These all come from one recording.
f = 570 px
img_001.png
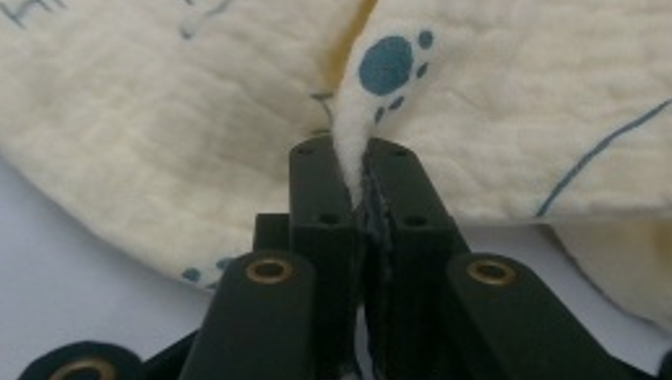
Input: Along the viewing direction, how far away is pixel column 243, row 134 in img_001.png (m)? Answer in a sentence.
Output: Seen from the camera, pixel column 243, row 134 in img_001.png lies at a depth of 0.103 m.
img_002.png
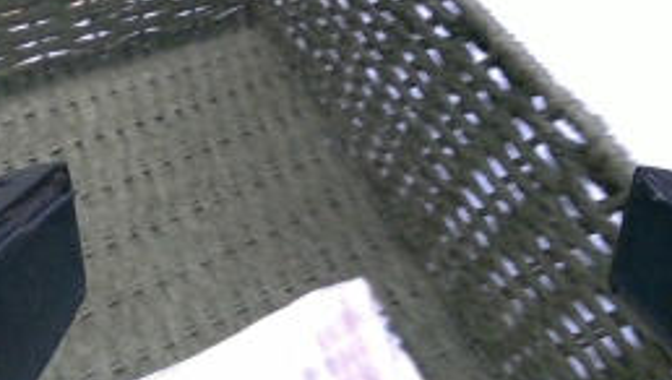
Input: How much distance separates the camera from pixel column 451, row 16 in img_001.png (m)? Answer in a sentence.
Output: Pixel column 451, row 16 in img_001.png has a depth from the camera of 0.099 m.
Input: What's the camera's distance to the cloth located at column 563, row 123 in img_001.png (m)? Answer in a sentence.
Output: The z-distance from the camera to the cloth located at column 563, row 123 in img_001.png is 0.097 m.
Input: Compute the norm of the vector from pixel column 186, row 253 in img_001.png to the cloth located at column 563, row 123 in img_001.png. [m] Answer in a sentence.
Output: The distance of pixel column 186, row 253 in img_001.png from the cloth located at column 563, row 123 in img_001.png is about 0.069 m.
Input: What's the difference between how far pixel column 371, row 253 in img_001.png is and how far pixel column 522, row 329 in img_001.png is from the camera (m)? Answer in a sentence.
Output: Along the depth axis, pixel column 371, row 253 in img_001.png lies beyond pixel column 522, row 329 in img_001.png by 0.024 m.
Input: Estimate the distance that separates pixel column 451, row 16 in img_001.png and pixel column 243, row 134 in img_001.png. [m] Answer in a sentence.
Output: As the crow flies, pixel column 451, row 16 in img_001.png to pixel column 243, row 134 in img_001.png is 0.042 m.
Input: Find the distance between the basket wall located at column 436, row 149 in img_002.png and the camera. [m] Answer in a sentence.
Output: From where the picture was taken, the basket wall located at column 436, row 149 in img_002.png is about 0.201 m away.
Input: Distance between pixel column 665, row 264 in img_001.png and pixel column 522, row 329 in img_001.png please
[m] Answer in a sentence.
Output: The distance separating pixel column 665, row 264 in img_001.png and pixel column 522, row 329 in img_001.png is roughly 0.050 m.
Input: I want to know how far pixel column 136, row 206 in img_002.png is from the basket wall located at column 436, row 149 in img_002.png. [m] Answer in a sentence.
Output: The actual distance between pixel column 136, row 206 in img_002.png and the basket wall located at column 436, row 149 in img_002.png is close to 0.127 m.
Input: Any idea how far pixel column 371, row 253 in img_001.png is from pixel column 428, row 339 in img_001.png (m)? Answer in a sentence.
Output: The Euclidean distance from pixel column 371, row 253 in img_001.png to pixel column 428, row 339 in img_001.png measures 0.015 m.
